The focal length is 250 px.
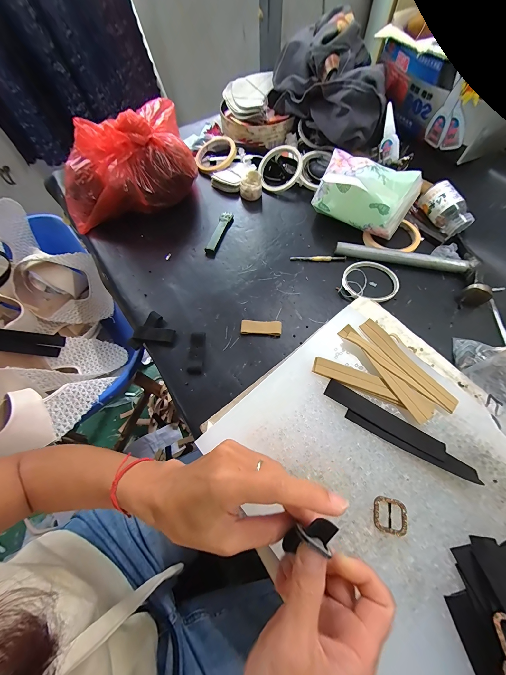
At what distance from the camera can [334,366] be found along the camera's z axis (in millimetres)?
297

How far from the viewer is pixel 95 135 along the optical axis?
39.3cm

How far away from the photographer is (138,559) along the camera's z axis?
325 mm

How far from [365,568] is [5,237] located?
2.963 ft

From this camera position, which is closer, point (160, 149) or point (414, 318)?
point (414, 318)

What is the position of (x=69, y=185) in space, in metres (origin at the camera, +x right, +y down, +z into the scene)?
(-0.312, -0.260, 0.429)

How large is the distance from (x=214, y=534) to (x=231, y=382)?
0.19 m

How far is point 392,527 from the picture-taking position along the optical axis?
0.23 m

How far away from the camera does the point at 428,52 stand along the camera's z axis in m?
0.37

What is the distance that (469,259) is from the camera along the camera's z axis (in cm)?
40.1

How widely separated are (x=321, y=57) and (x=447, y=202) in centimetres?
32.8

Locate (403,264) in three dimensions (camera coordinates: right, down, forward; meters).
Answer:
(0.251, -0.122, 0.420)

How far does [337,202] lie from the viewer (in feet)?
1.38

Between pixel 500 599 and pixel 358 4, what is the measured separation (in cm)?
235.8

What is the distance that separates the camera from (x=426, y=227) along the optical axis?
1.501ft

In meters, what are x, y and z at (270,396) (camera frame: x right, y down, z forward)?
(0.020, 0.067, 0.287)

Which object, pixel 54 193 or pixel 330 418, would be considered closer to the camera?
pixel 330 418

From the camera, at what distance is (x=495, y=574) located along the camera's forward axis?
0.673ft

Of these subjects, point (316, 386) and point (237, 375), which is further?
point (237, 375)

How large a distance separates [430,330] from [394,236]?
0.625ft

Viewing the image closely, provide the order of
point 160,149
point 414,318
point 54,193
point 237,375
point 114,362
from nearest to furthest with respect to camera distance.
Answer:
1. point 237,375
2. point 414,318
3. point 160,149
4. point 114,362
5. point 54,193

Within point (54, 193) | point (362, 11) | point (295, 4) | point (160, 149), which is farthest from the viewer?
point (362, 11)

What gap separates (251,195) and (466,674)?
64.1 cm
